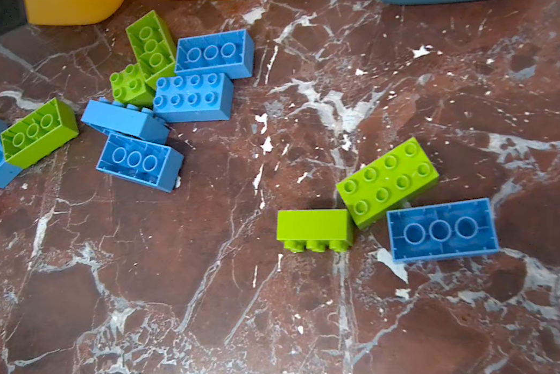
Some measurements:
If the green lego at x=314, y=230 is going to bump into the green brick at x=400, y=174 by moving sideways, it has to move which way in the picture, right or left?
right
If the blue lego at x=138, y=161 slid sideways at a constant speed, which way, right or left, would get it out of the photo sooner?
left
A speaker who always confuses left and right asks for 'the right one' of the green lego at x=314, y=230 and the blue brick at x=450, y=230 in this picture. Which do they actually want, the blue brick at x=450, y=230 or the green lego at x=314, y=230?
the green lego
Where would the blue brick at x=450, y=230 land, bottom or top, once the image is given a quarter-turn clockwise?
bottom
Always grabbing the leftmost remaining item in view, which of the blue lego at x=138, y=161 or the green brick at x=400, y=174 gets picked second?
the green brick
